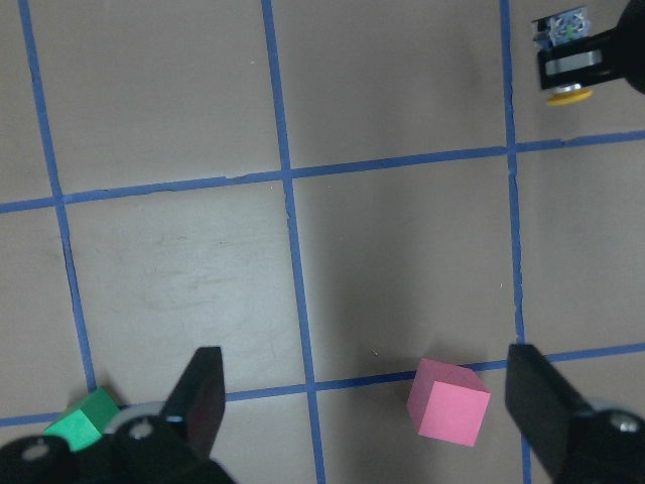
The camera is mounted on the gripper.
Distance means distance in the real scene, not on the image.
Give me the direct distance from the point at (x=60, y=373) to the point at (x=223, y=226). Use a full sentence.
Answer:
The vector from the point at (x=60, y=373) to the point at (x=223, y=226) has a length of 244 millimeters.
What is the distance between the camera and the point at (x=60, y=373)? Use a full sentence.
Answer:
The estimated depth of the point at (x=60, y=373) from the camera is 517 millimeters.
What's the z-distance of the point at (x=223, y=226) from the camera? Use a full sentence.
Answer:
Looking through the camera, the point at (x=223, y=226) is about 501 millimeters away.
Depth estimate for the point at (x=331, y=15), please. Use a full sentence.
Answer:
The distance between the lens and the point at (x=331, y=15) is 476 millimeters.
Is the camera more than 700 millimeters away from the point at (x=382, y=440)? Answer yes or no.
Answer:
No.
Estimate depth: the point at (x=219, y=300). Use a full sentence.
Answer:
The distance between the camera and the point at (x=219, y=300) comes out to 512 millimeters.
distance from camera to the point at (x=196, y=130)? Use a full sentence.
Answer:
Looking through the camera, the point at (x=196, y=130) is about 486 millimeters away.
